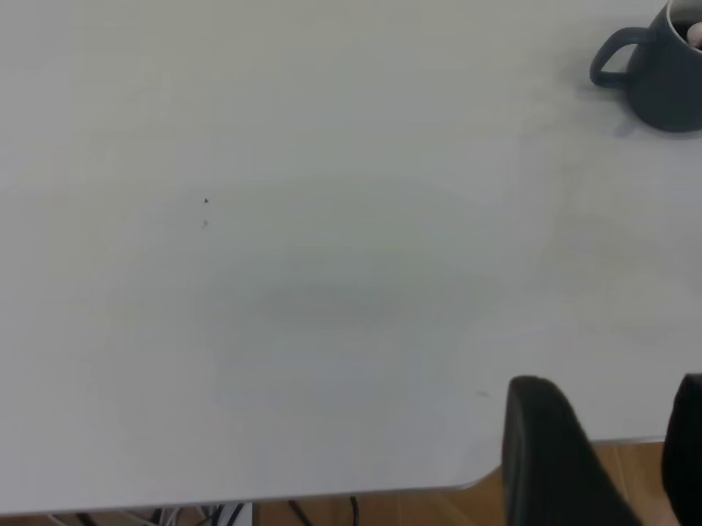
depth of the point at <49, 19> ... 633 millimetres
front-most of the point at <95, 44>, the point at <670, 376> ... the point at <670, 376>
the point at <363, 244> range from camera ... 530 millimetres
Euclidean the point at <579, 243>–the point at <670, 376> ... 118 millimetres
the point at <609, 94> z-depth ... 594 millimetres
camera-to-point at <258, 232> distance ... 535 millimetres
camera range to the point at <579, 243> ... 530 millimetres
